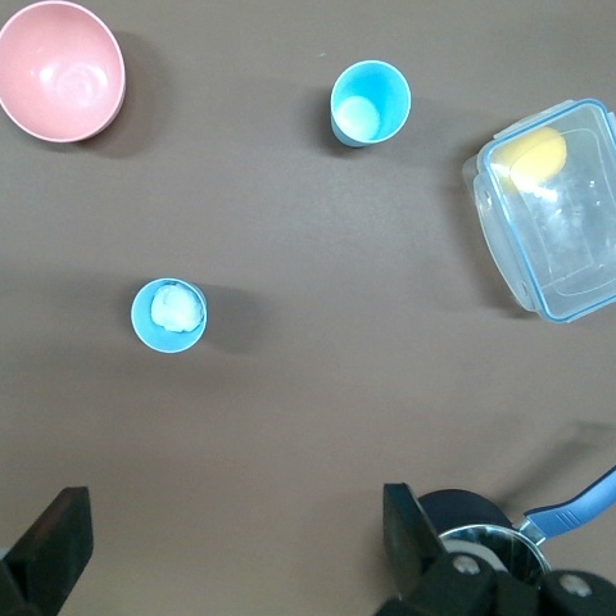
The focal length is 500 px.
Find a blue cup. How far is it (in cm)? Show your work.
Position in the image: (372, 93)
Edges: (370, 60), (370, 144)
Span in the image = 144 − 60 = 84 px
Physical span ≈ 8.8 cm
Depth = focal length × physical span / span in the image = 500 × 8.8 / 84 = 52.4 cm
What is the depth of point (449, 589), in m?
0.095
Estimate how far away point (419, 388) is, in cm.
59.9
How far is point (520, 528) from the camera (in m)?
0.562
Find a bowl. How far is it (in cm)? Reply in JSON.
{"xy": [58, 71], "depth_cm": 53.2}
